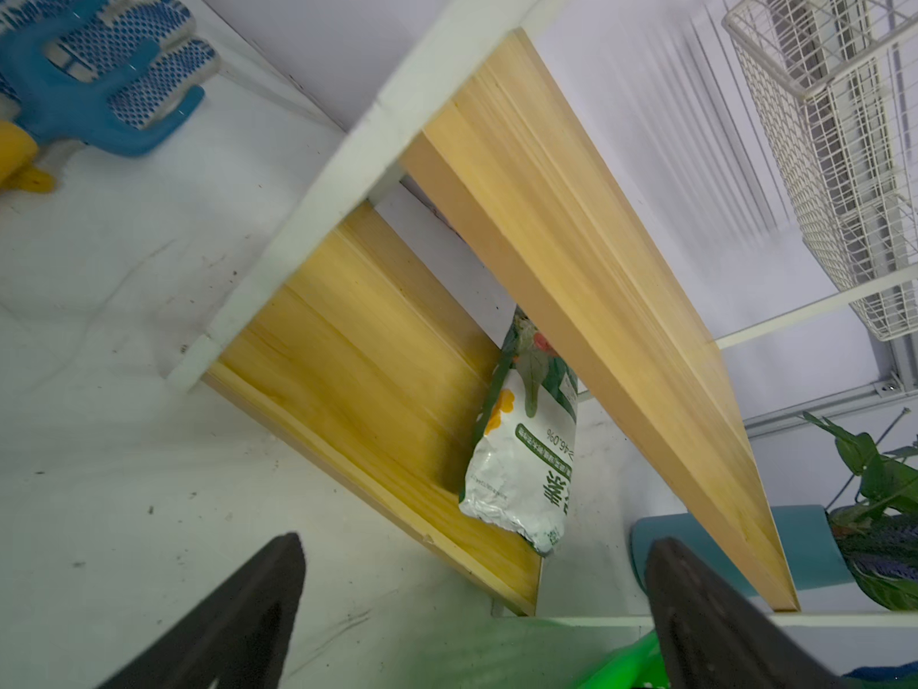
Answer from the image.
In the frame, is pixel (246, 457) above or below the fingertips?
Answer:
Above
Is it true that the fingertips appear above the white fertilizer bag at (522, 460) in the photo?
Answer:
No
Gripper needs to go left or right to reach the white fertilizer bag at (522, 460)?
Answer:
Right
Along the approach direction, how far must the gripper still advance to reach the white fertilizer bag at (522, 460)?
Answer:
About 172 millimetres
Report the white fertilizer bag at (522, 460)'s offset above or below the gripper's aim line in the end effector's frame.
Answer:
Down: 132 millimetres
